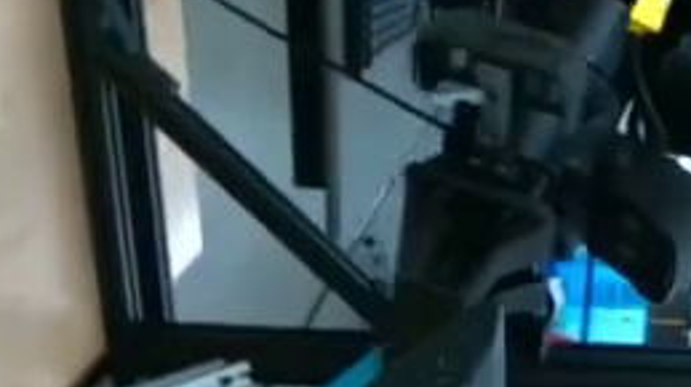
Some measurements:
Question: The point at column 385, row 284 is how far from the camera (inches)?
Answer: ~24.9 inches

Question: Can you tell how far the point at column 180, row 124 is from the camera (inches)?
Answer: ~24.0 inches

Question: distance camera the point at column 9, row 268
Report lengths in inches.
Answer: ~22.1 inches

